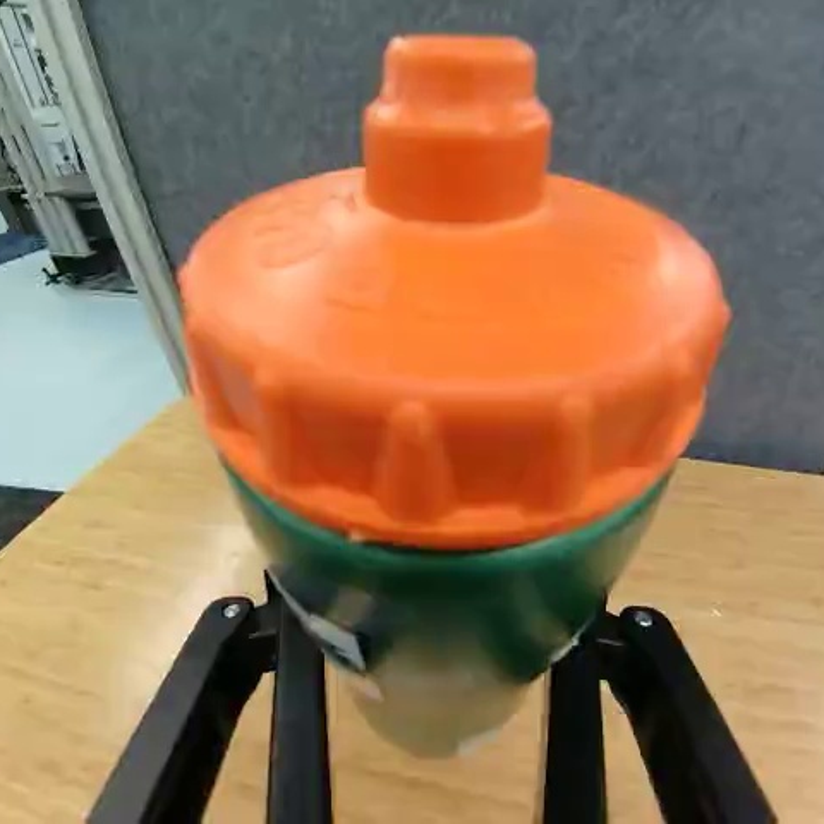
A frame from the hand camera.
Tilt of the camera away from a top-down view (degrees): 54
